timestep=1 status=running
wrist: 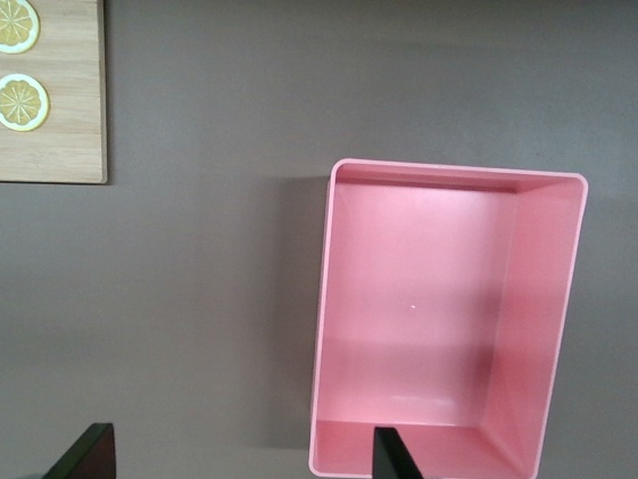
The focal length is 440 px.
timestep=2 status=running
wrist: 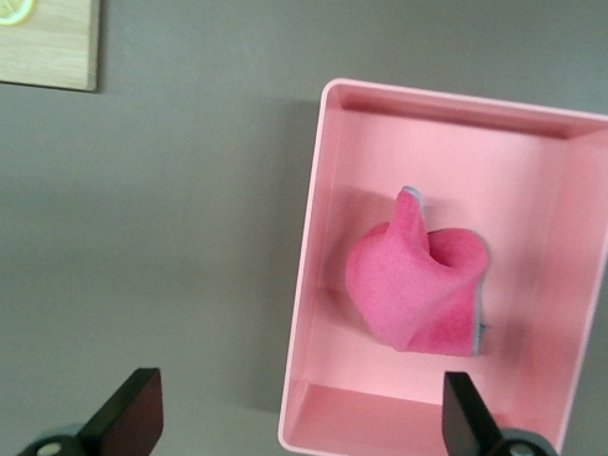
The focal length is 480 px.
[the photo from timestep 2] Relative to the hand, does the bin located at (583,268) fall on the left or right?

Right.

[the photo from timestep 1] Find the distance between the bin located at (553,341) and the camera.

About 44.4 cm.

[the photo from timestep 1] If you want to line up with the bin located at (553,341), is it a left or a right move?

Right.

